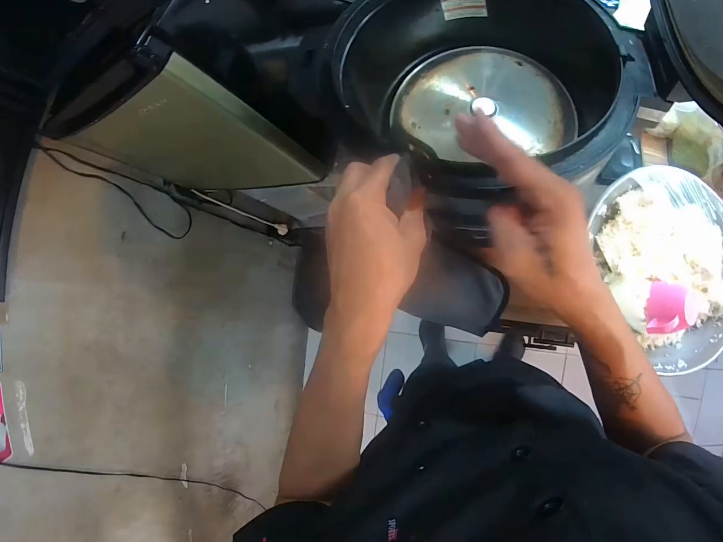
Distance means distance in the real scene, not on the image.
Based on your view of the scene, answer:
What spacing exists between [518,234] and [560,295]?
5.8 cm

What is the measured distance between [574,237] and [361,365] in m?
0.203

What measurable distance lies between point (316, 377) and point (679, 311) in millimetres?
479

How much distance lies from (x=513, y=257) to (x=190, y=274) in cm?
99.9

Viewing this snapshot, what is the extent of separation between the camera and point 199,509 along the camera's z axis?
0.954 meters

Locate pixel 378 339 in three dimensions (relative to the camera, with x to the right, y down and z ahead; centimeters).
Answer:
(1.4, 5.8, 29.4)

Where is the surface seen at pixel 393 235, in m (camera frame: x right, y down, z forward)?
(0.026, -0.029, 0.286)

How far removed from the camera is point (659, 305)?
14.06 inches

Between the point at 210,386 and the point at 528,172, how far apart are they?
45.31 inches

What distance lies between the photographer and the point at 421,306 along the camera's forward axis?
0.629m

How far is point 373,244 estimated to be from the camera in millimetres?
278

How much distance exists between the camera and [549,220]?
22.1 centimetres

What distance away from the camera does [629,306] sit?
16.00 inches

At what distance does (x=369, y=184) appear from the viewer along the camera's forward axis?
295 millimetres

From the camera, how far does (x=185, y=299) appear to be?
99.3cm

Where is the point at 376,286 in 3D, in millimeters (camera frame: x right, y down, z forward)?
(12, 12, 283)

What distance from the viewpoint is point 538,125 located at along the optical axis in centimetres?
45.2
